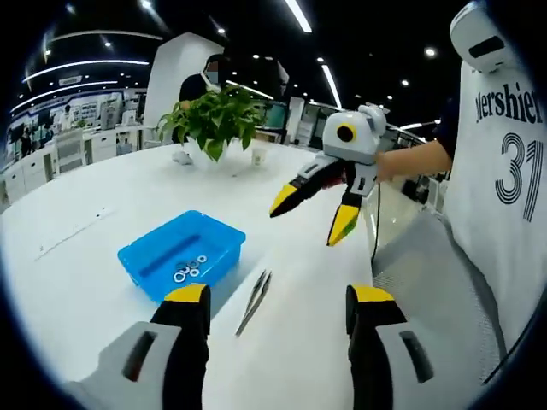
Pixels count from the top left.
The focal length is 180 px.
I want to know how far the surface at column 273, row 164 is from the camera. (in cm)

The surface at column 273, row 164 sits about 92.9 cm away.

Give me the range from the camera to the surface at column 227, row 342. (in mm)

It's 160 mm away.

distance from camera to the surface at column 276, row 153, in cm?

Looks like 123.5 cm.

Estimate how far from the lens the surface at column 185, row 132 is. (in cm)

The camera is 57.4 cm from the surface at column 185, row 132.

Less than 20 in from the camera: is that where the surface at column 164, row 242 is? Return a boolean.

True

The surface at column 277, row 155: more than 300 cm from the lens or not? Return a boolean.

False

